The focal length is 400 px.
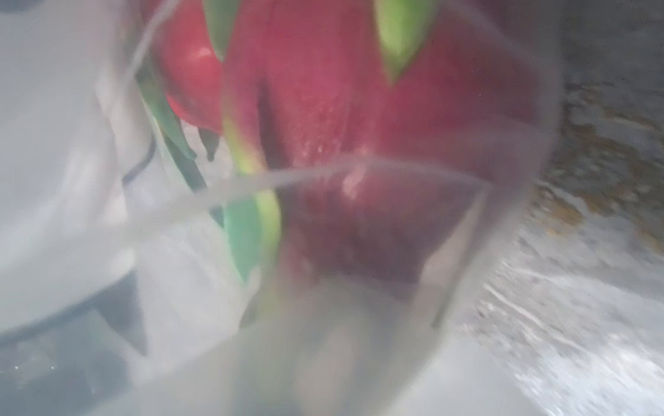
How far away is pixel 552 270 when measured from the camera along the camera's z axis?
6.34 inches

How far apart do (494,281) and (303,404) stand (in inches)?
3.76

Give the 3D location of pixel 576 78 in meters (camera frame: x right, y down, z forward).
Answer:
(0.082, -0.041, 0.147)

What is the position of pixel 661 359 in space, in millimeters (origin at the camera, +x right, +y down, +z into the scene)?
(107, 46, 149)

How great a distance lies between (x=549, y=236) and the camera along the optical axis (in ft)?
0.524

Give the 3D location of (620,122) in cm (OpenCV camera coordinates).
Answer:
(9.3, -2.6, 14.4)

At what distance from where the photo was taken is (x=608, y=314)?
15.4 centimetres

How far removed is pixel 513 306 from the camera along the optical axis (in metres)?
0.171

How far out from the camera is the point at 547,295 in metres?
0.163

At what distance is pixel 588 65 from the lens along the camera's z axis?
0.476ft

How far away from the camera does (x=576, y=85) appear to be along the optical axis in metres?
0.148

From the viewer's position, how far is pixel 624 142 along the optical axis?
0.144 meters

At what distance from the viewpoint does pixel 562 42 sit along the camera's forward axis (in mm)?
148
